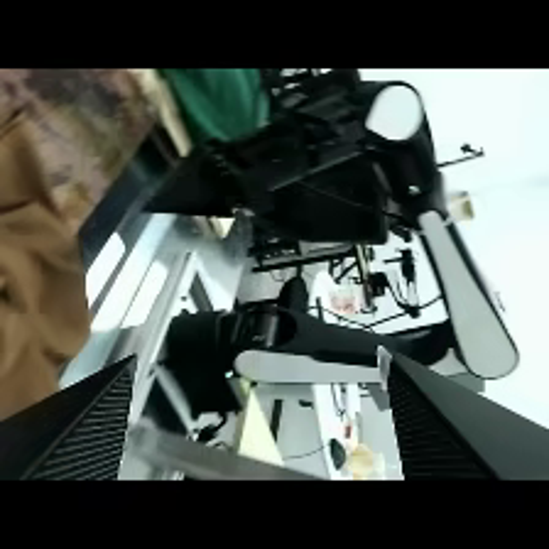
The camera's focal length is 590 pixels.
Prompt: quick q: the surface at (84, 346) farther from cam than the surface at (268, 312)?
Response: no

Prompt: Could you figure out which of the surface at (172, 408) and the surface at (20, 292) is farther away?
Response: the surface at (172, 408)

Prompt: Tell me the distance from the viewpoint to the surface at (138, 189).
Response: 0.780 metres

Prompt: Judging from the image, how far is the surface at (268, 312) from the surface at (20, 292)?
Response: 0.289 metres

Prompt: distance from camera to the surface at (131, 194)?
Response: 0.759 metres

